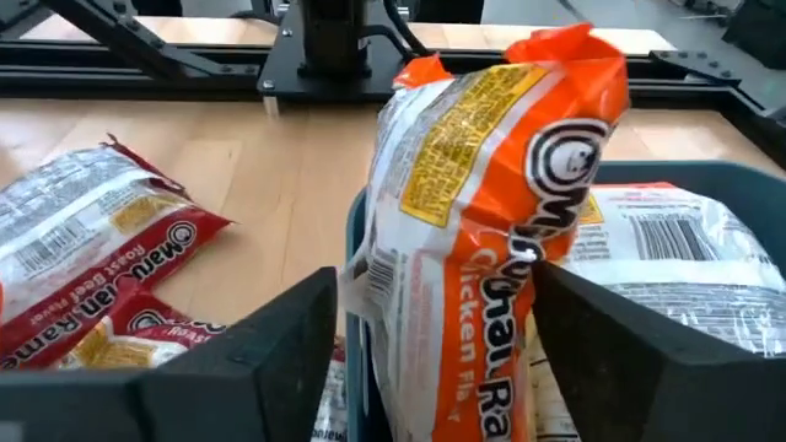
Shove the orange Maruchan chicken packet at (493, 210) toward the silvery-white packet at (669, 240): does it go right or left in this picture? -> right
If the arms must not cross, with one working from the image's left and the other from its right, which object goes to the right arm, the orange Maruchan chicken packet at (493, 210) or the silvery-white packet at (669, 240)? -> the silvery-white packet
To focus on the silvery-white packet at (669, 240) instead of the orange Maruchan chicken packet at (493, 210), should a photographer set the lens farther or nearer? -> farther
